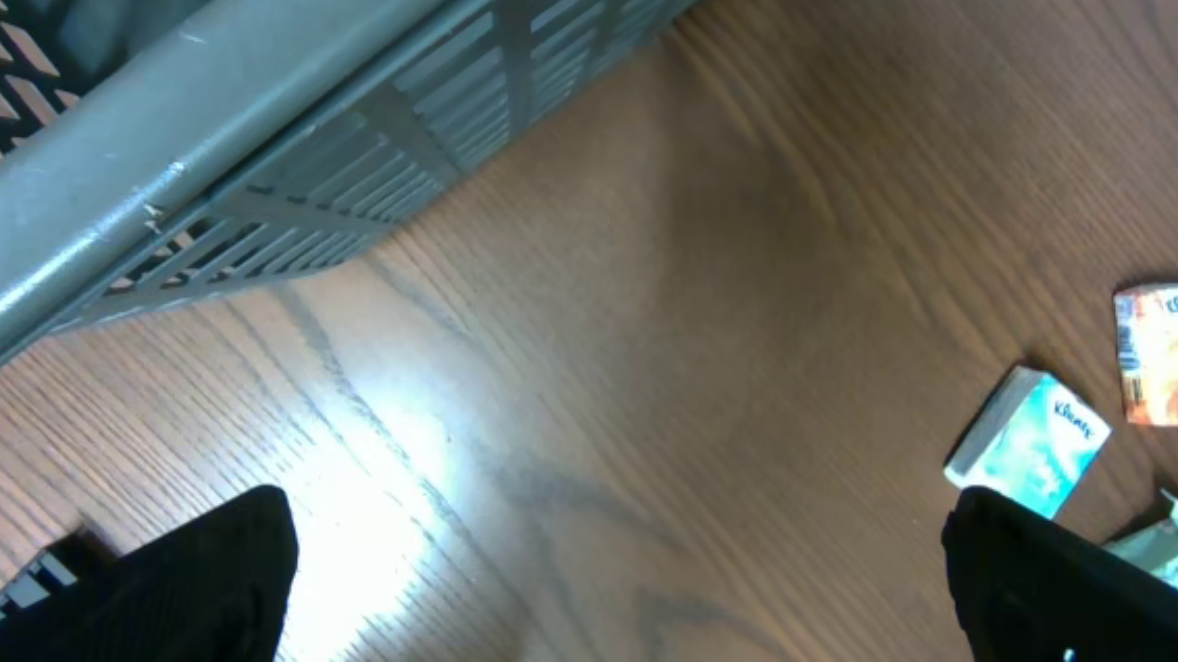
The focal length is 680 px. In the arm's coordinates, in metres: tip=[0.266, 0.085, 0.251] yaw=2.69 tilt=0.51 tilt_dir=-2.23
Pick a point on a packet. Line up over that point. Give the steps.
Packet: at (1176, 548)
Spot straight below the gripper: (557, 373)
Gap right in the picture: about 0.329 m
Gap up in the picture: about -0.092 m
Picture right, in the arm's axes = (cos(yaw), sin(yaw)) = (cos(2.69), sin(2.69)) = (-0.900, 0.436)
Picture up, in the arm's axes = (-sin(yaw), cos(yaw)) = (-0.436, -0.900)
Move = gap right * picture right + gap up * picture up = 0.329 * (-0.900, 0.436) + (-0.092) * (-0.436, -0.900) = (-0.256, 0.226) m
New position = tip + move = (0.266, 0.085) + (-0.256, 0.226) = (0.010, 0.311) m
Length of the move = sqrt((-0.256)^2 + 0.226^2) = 0.341 m
Lined up to begin with (within 0.02 m)? 0.341 >= 0.02, so no
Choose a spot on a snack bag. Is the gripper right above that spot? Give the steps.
Snack bag: at (1176, 317)
Spot straight below the gripper: (557, 373)
Gap right in the picture: about 0.325 m
Gap up in the picture: about 0.032 m
Picture right, in the arm's axes = (cos(yaw), sin(yaw)) = (cos(2.69), sin(2.69)) = (-0.900, 0.436)
Picture up, in the arm's axes = (-sin(yaw), cos(yaw)) = (-0.436, -0.900)
Move = gap right * picture right + gap up * picture up = 0.325 * (-0.900, 0.436) + 0.032 * (-0.436, -0.900) = (-0.306, 0.113) m
New position = tip + move = (0.266, 0.085) + (-0.306, 0.113) = (-0.040, 0.198) m
Length of the move = sqrt((-0.306)^2 + 0.113^2) = 0.326 m
Lined up (within 0.02 m)? 0.326 >= 0.02, so no
